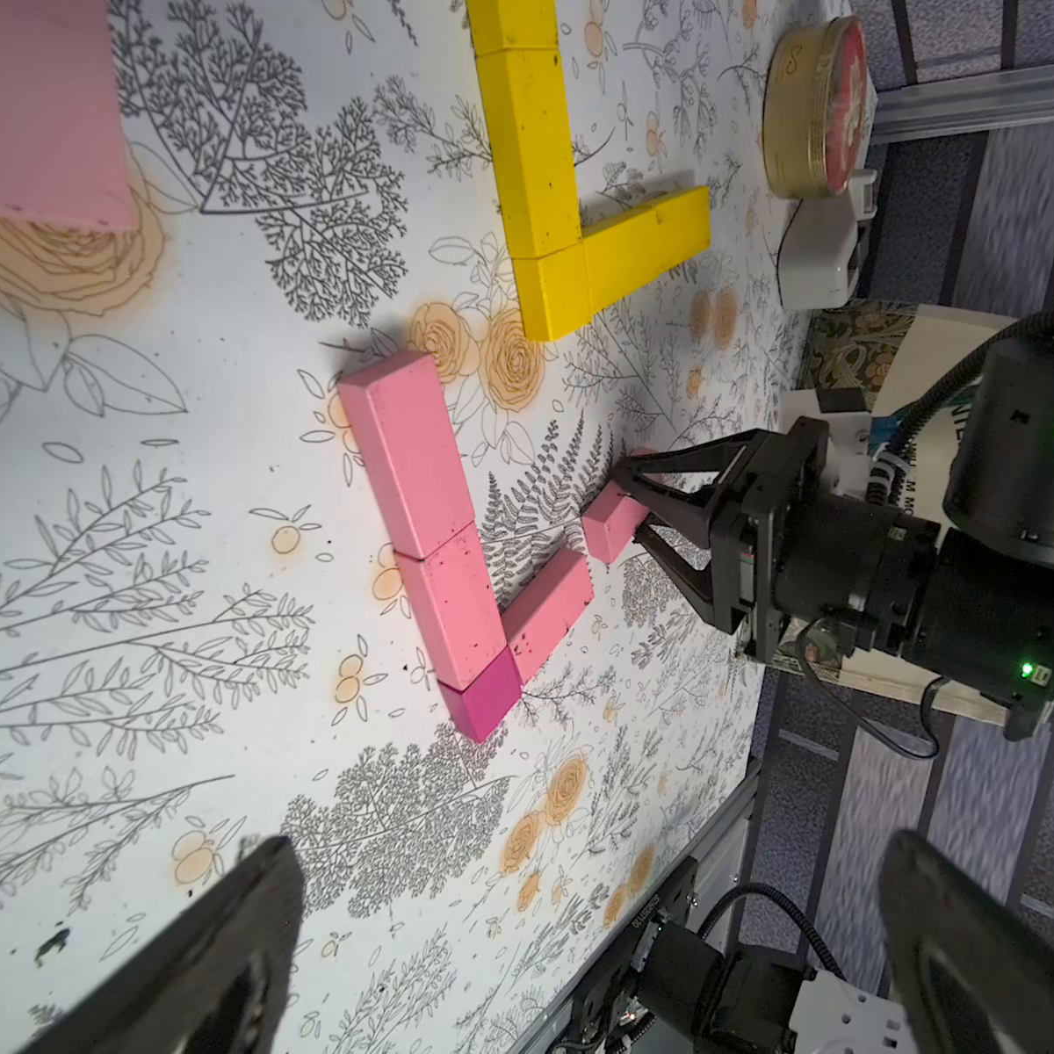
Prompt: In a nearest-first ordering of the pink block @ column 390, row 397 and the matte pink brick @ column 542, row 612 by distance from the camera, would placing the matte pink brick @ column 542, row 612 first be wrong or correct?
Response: wrong

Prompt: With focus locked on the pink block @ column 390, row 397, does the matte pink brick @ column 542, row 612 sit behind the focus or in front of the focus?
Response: behind the focus

